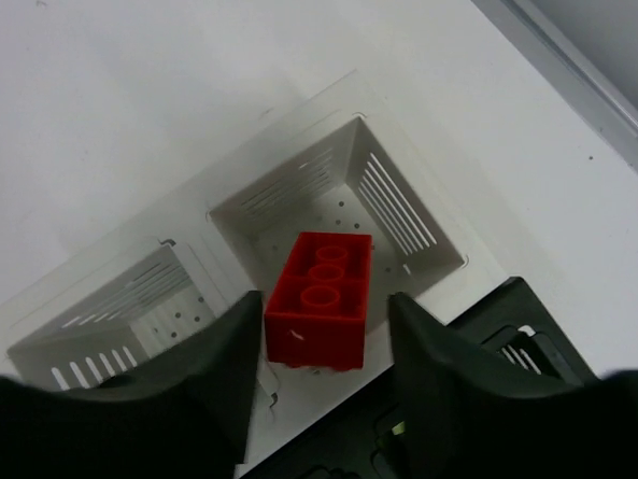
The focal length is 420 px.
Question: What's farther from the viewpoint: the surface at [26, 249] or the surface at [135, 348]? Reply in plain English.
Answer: Comparing how far the surface at [26, 249] and the surface at [135, 348] are from the camera, the farther is the surface at [26, 249].

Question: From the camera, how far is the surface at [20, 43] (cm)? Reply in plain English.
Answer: The camera sees the surface at [20, 43] at a depth of 31.2 centimetres.

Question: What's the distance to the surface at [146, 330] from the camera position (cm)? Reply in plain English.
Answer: The depth of the surface at [146, 330] is 26.8 centimetres.

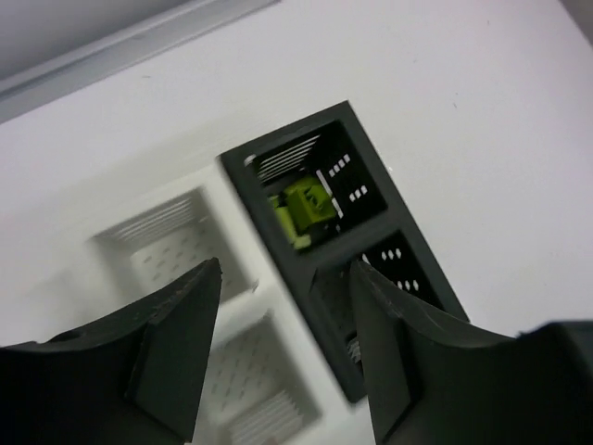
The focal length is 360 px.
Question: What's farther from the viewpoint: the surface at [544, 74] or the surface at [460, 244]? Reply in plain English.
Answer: Comparing how far the surface at [544, 74] and the surface at [460, 244] are from the camera, the farther is the surface at [544, 74].

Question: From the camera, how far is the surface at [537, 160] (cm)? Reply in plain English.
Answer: The camera sees the surface at [537, 160] at a depth of 47.1 centimetres.

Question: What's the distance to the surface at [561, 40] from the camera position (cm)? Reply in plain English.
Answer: The depth of the surface at [561, 40] is 52.3 centimetres.

